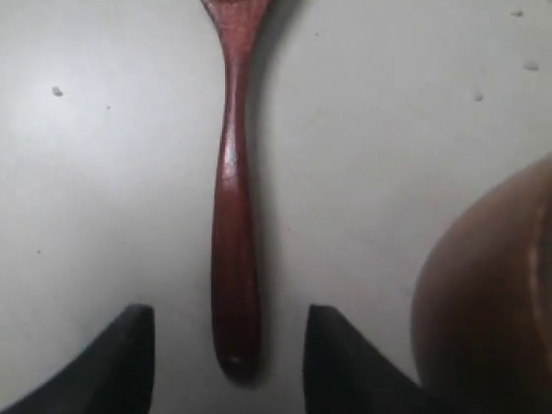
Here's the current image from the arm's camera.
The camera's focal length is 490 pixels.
Can you tell me how I should move the hand, sideways, vertically and forward or back, to get to the reddish-brown wooden spoon seen at (237,13)?
Answer: 0.1 inches to the right / 3.0 inches up / 3.3 inches forward
